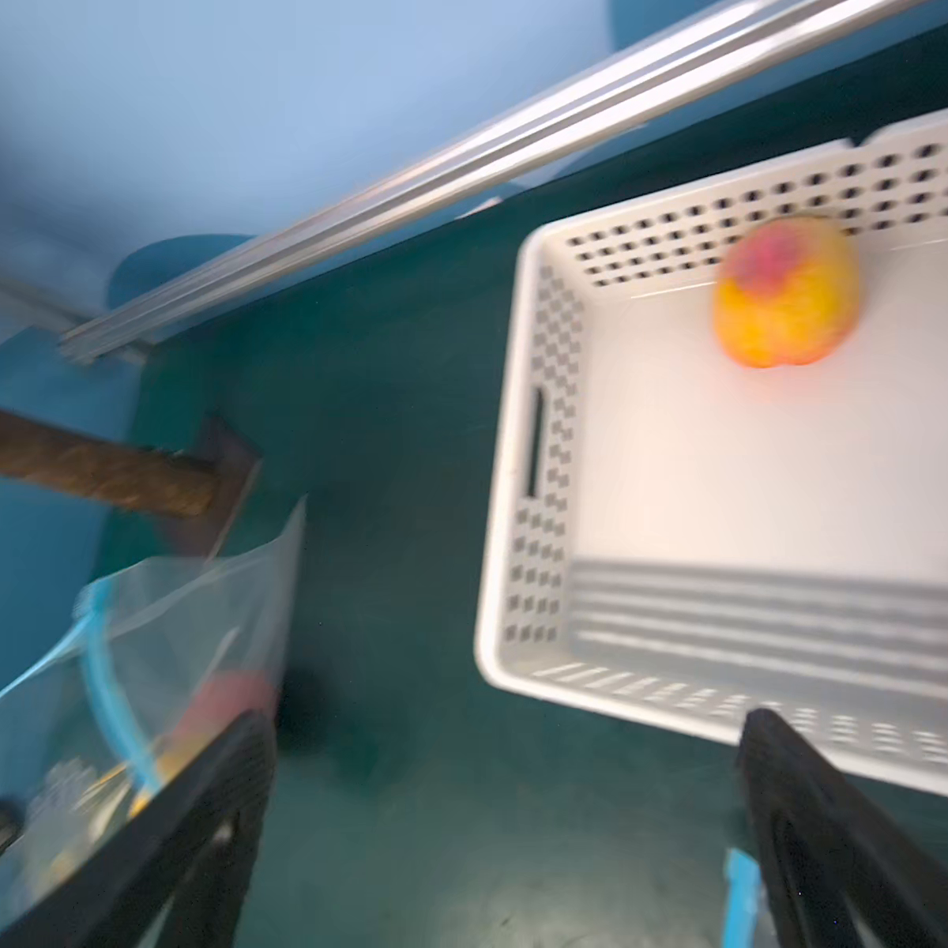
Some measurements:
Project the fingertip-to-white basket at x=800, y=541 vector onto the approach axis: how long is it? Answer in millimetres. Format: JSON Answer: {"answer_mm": 174}
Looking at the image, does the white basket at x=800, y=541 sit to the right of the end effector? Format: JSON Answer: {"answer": true}
